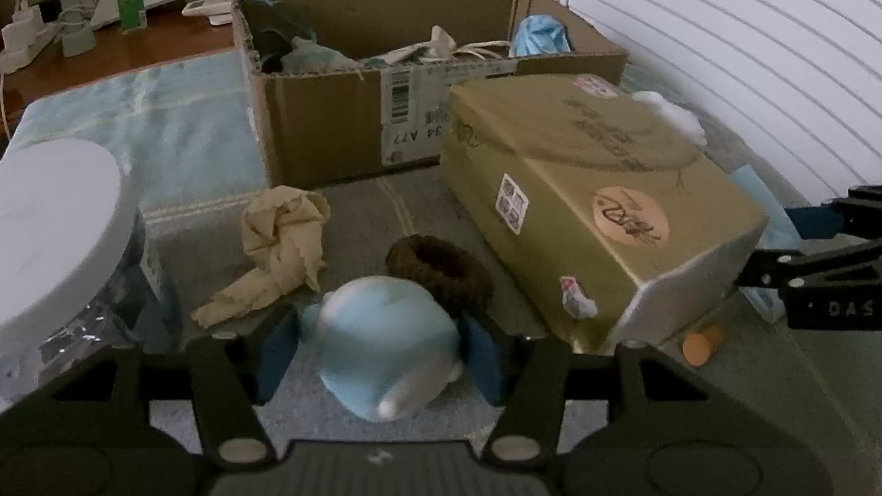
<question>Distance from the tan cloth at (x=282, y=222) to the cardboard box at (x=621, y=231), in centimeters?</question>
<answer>12.5 centimeters</answer>
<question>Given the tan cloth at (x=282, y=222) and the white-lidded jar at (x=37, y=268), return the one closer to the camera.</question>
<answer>the white-lidded jar</answer>
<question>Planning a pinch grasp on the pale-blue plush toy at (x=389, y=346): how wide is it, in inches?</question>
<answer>1.6 inches</answer>
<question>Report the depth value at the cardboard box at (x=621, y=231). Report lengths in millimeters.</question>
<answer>135 millimeters</answer>
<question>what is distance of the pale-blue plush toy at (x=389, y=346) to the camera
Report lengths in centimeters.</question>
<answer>11.8 centimeters</answer>
